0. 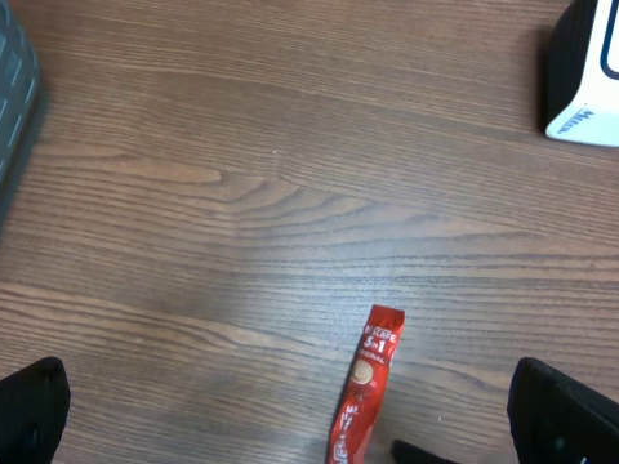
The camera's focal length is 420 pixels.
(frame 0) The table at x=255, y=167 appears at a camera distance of 356 mm.
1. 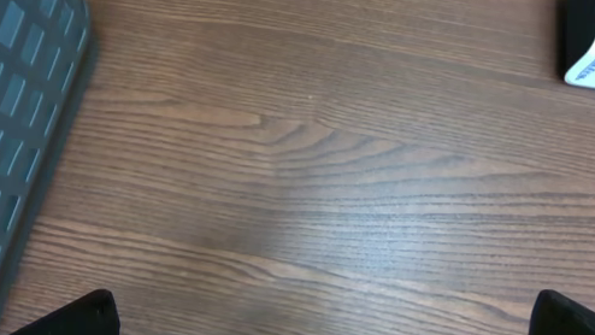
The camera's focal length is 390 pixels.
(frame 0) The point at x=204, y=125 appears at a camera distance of 360 mm.
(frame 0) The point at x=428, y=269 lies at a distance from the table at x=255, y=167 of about 169 mm.
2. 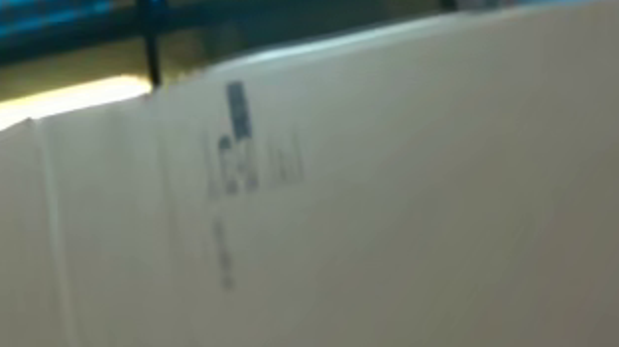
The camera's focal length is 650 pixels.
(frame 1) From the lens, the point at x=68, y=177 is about 344 mm away.
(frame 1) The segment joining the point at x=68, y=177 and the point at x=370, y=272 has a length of 270 mm.
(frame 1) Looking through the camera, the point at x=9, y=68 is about 248 mm away.
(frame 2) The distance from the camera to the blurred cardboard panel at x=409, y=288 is 660 mm.
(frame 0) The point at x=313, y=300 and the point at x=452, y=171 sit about 167 mm from each other.
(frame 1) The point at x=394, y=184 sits 344 mm from the camera.
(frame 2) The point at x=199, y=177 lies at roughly 701 mm from the camera.
